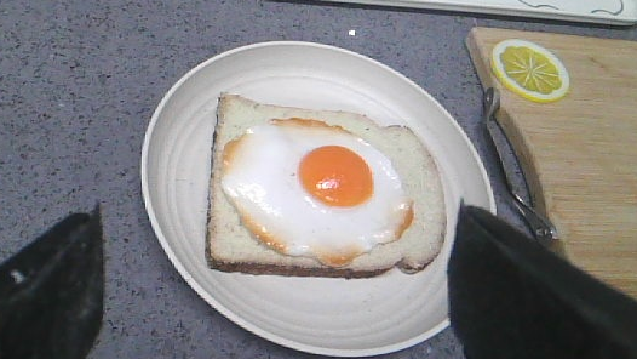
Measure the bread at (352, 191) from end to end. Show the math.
Actual span ≈ 13.2 cm
Edge pixels: (211, 181), (444, 198)
Span in the image = √((444 − 211)² + (198 − 181)²) = 234 px
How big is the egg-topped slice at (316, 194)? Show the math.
Actual span ≈ 8.9 cm
Edge pixels: (279, 119), (350, 261)
Span in the image = √((350 − 279)² + (261 − 119)²) = 159 px
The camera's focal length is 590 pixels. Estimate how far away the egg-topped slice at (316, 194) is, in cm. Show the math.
Distance from the camera = focal length × actual span ÷ span in the image = 590 × 8.9 ÷ 159 = 33.0 cm
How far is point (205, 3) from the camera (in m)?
0.429
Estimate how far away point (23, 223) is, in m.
0.299
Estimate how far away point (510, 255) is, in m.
0.088
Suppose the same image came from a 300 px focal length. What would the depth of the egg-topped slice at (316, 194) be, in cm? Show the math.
Distance from the camera = focal length × actual span ÷ span in the image = 300 × 8.9 ÷ 159 = 16.8 cm
